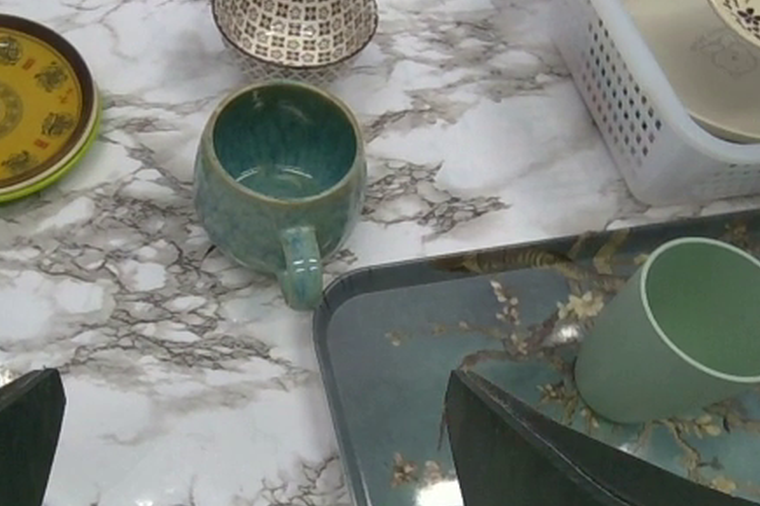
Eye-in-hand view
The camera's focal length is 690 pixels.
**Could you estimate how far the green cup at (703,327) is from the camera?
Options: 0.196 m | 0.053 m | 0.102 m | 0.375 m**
0.375 m

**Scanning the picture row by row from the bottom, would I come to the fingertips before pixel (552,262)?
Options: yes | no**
yes

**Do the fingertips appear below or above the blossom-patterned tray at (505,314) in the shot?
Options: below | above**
below

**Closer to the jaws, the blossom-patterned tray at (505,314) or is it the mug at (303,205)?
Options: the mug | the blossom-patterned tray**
the mug

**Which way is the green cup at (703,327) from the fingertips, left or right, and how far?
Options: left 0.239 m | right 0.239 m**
right 0.239 m

